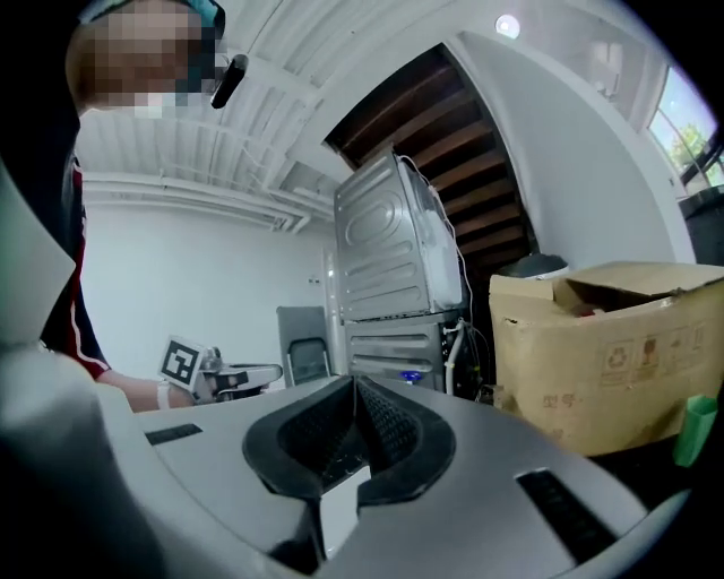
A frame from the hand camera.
depth of point [456, 348]
(1) 55.1 cm
(2) 210.0 cm
(3) 28.2 cm
(4) 107.6 cm
1
Next: depth of point [231, 152] minus depth of point [213, 387].
(1) 309.0 cm
(2) 57.1 cm
(3) 100.2 cm
(4) 176.0 cm
3
From this vantage point, how far off is point [222, 385]?
(1) 86.1 cm
(2) 41.9 cm
(3) 20.4 cm
(4) 9.9 cm
3
what depth is point [212, 256] at
(1) 352.8 cm
(2) 231.6 cm
(3) 152.0 cm
3
Out of point [266, 381] and point [489, 264], which is closer in?
(1) point [489, 264]
(2) point [266, 381]
2
Estimate the true distance between point [222, 385] and point [266, 381].
(1) 7.3 cm
(2) 14.1 cm
(3) 1.9 cm
(4) 3.7 cm
1
